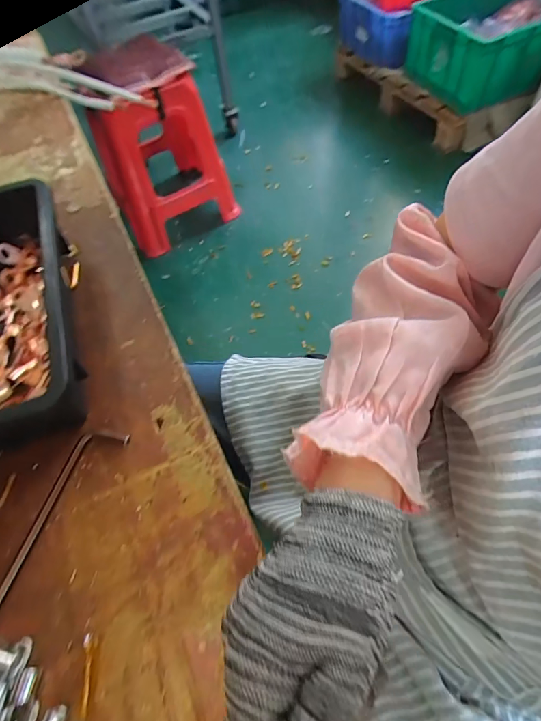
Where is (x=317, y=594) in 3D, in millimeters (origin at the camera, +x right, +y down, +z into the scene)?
(18, 91, 155)

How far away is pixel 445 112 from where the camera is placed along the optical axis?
5.028 feet

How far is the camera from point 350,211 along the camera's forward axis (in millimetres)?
1534

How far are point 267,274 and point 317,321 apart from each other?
0.888ft

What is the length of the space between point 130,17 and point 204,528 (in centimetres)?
250.6

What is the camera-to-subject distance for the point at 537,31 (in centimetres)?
136.5

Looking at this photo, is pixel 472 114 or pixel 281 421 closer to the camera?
pixel 281 421

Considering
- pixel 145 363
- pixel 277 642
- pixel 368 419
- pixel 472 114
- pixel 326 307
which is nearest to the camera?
pixel 277 642

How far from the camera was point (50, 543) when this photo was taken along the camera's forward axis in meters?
0.27

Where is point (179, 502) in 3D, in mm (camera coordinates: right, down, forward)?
(-62, 96, 271)

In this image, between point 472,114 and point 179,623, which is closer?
point 179,623

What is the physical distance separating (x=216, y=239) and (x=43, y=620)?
140.6cm

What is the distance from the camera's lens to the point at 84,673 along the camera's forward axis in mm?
226

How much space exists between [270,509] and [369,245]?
1200 mm

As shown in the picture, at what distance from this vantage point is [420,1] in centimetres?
160.8

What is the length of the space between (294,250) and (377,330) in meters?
1.26

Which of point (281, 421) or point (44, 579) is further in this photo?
point (281, 421)

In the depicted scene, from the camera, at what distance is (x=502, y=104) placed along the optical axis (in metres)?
1.53

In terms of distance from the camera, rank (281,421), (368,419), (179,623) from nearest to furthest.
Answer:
(368,419) → (179,623) → (281,421)

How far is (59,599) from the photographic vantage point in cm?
24.8

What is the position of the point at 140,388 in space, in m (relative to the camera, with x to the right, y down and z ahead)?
(-0.105, 0.022, 0.322)

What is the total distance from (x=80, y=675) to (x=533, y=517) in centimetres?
25.5

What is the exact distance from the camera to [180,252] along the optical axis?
1.48 m
